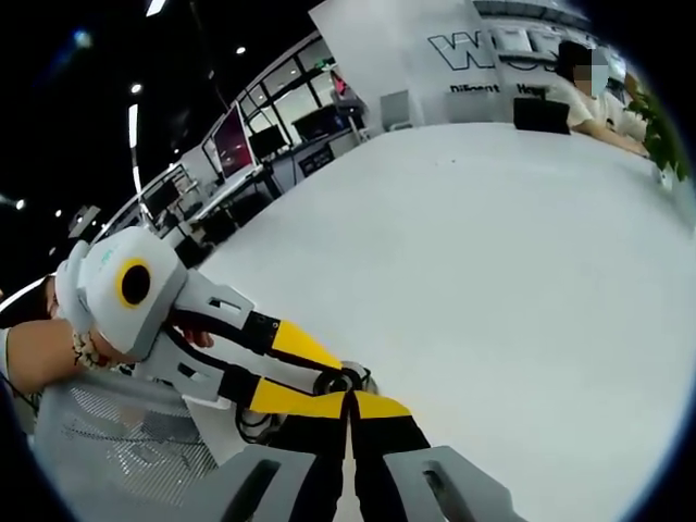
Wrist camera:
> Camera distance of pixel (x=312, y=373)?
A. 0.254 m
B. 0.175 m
B
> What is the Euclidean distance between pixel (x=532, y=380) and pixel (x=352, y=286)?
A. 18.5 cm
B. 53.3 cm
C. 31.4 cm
A
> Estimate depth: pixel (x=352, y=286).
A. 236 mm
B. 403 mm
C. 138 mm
A
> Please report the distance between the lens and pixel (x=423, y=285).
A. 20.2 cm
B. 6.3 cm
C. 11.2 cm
A
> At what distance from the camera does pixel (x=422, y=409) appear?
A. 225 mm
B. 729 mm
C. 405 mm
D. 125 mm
D
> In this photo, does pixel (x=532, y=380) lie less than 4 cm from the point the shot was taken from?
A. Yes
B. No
B
